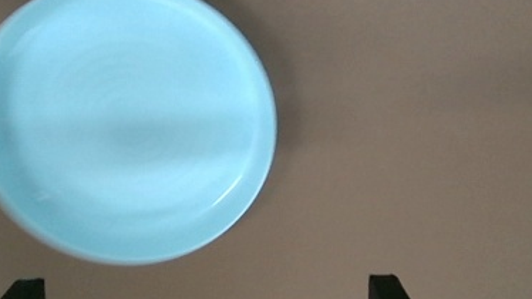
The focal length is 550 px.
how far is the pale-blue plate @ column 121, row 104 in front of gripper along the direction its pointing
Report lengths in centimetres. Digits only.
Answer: 18.2
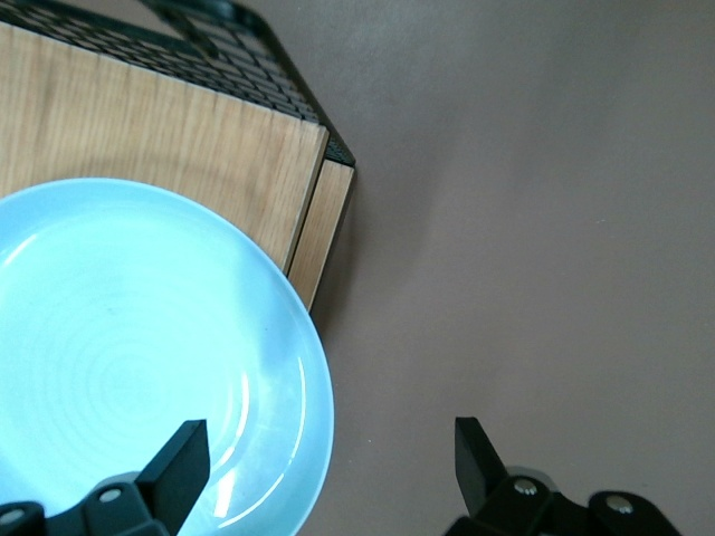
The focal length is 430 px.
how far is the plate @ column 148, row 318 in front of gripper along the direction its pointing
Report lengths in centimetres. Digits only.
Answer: 2.8
